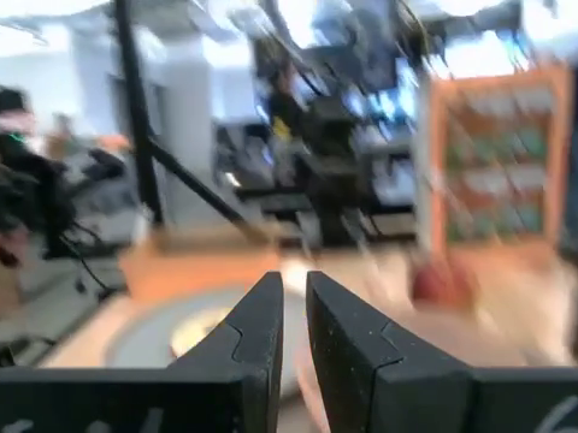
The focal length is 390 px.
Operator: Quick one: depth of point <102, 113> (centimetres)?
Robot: 444.5 centimetres
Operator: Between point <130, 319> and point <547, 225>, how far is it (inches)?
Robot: 26.0 inches
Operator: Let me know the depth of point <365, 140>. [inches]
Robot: 23.8 inches
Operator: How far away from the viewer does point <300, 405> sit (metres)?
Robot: 0.355 metres
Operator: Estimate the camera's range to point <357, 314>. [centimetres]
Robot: 7.9 centimetres
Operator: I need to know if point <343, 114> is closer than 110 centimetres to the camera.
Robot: yes
